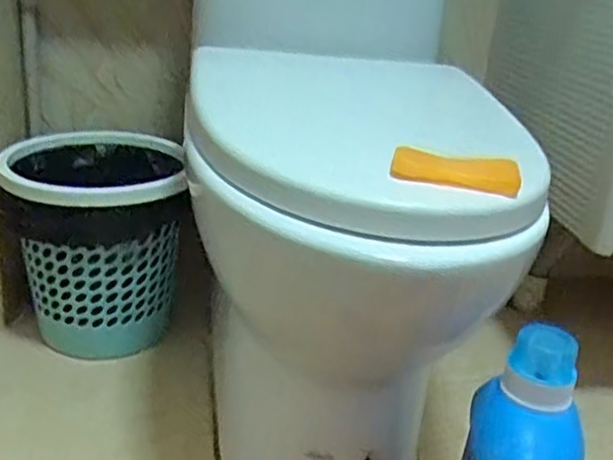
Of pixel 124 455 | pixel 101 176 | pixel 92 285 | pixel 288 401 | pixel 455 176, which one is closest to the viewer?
pixel 455 176

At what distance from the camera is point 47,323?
3.176ft

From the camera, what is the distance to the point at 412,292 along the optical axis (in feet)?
1.763

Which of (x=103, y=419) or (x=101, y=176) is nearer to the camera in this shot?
(x=103, y=419)

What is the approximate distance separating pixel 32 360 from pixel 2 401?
93 mm

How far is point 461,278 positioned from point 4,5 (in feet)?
2.622

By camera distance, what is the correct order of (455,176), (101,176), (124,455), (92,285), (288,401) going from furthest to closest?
(101,176), (92,285), (124,455), (288,401), (455,176)

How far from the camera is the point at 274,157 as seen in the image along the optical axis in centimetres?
104.0

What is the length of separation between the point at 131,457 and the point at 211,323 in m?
0.234

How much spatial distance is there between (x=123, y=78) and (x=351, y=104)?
409mm

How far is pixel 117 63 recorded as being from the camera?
109.0cm

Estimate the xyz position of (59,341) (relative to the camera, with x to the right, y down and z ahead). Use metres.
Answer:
(-0.355, 0.160, 0.986)

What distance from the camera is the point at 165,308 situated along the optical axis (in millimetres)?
998

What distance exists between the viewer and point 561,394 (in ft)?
1.885

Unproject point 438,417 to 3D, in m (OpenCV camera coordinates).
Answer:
(0.179, 0.254, 0.933)

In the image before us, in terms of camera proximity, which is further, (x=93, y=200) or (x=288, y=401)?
(x=93, y=200)

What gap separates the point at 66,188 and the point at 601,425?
76.2 cm

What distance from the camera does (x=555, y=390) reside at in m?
0.575

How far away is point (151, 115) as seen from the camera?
3.724 ft

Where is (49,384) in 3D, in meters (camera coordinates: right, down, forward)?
(-0.342, 0.206, 0.914)

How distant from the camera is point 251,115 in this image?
983 millimetres

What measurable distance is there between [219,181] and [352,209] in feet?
0.438

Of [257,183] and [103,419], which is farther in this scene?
[103,419]
